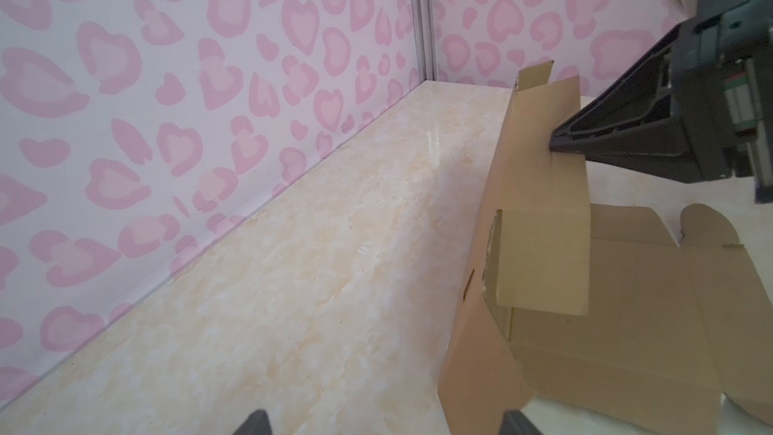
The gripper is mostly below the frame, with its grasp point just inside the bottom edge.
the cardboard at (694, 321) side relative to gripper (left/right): right
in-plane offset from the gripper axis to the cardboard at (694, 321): right: 26 centimetres and down: 8 centimetres
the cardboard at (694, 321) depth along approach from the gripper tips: 14 centimetres
